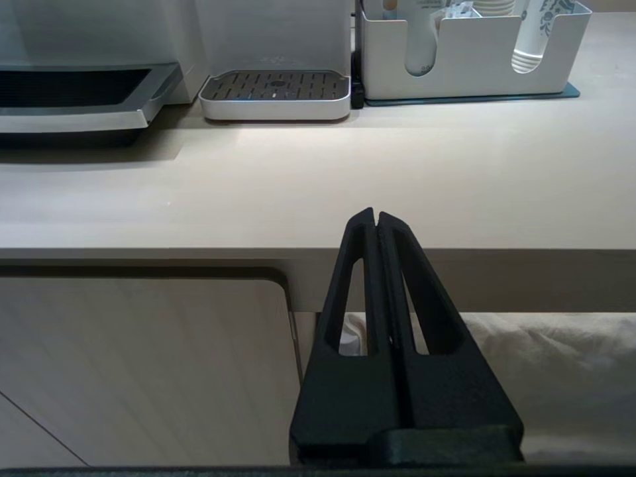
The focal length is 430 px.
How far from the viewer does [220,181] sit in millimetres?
459

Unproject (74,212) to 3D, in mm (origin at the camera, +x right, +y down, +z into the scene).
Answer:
(-235, -24, 429)

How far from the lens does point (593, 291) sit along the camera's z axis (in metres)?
0.397

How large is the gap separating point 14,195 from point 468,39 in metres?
0.537

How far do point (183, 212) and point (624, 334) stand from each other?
2.240ft

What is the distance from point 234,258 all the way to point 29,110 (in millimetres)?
282

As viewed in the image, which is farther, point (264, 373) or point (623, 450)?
point (623, 450)

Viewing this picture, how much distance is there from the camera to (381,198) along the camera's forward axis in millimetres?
427

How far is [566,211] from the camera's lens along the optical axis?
15.75 inches

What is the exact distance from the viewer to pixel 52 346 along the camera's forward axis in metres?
0.500

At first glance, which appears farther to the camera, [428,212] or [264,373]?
[264,373]

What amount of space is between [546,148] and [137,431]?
0.687m

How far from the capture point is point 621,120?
1.712ft

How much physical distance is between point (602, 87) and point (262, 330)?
22.52 inches

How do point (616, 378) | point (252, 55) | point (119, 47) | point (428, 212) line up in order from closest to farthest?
point (428, 212)
point (119, 47)
point (252, 55)
point (616, 378)

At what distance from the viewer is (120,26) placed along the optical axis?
520 millimetres

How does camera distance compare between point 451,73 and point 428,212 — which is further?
point 451,73

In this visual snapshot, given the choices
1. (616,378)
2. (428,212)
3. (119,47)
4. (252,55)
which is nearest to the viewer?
(428,212)

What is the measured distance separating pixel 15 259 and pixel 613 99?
72.5 centimetres

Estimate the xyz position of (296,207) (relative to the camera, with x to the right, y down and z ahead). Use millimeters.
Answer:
(-21, -30, 421)

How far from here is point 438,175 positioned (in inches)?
17.76

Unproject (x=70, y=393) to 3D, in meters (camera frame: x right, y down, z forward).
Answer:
(-0.328, 0.206, 0.584)

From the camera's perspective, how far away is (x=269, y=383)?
0.535 m
